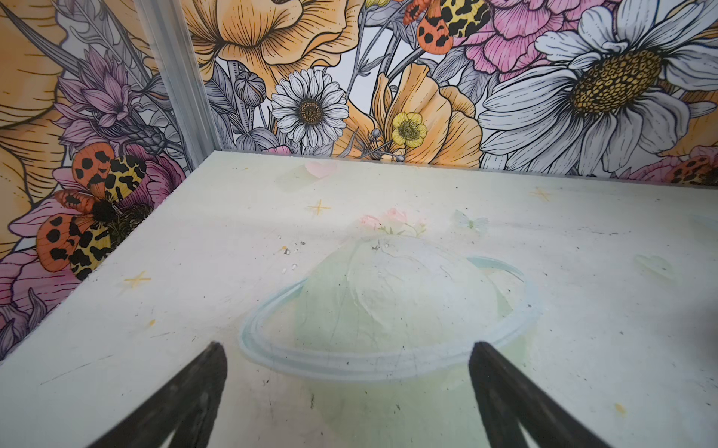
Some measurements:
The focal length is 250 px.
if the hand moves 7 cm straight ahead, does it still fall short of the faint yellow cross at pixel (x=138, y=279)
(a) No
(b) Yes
b
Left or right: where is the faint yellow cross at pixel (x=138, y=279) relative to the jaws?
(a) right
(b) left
b
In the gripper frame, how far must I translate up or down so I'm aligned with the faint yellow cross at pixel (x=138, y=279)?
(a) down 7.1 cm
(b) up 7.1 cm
a
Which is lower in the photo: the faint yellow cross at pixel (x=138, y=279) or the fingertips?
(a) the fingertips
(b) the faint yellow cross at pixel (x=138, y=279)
a
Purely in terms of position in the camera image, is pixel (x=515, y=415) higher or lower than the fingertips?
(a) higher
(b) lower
b
